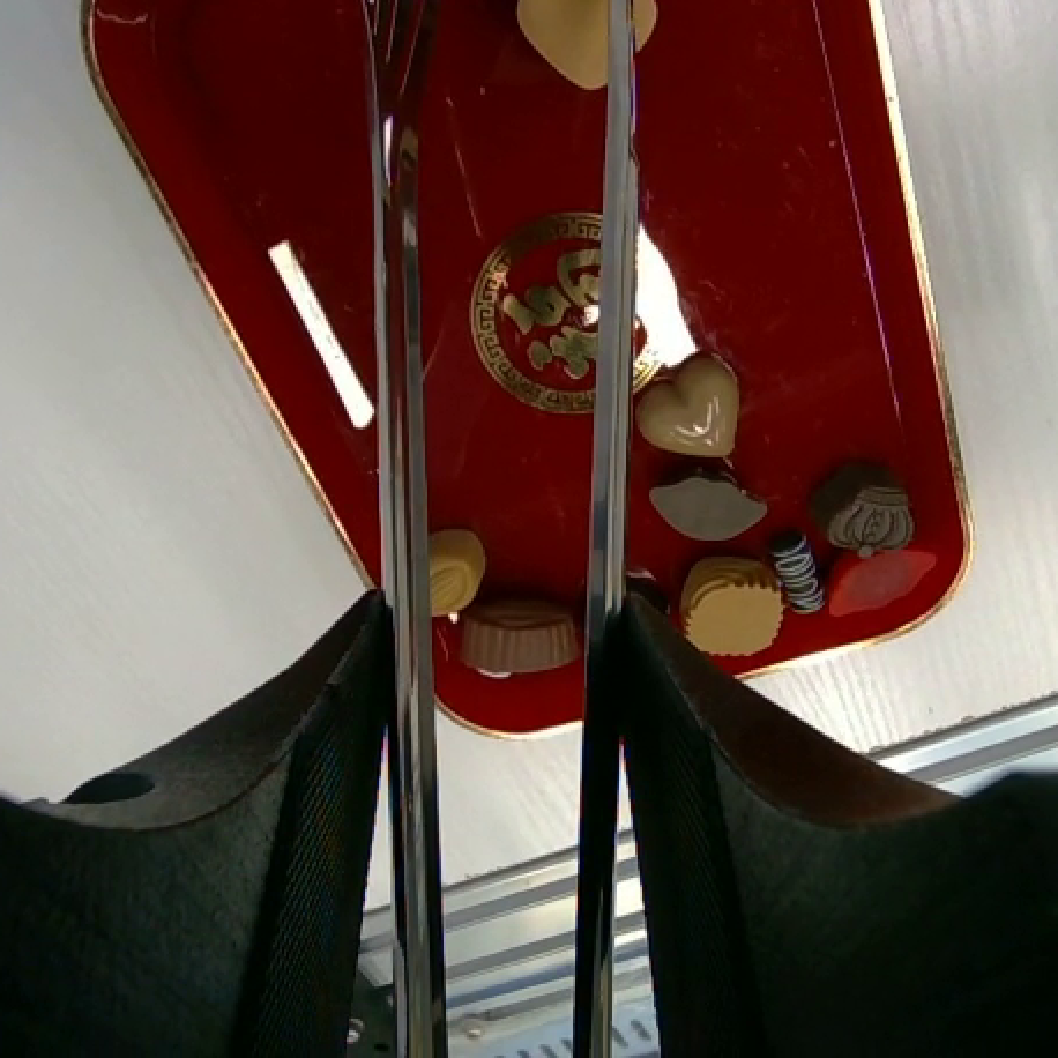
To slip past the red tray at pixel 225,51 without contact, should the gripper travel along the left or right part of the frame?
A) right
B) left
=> A)
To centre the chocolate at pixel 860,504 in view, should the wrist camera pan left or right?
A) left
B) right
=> B)
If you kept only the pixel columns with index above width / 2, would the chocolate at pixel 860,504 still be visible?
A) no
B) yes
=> B)
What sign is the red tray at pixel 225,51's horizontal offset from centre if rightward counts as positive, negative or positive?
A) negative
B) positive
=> A)
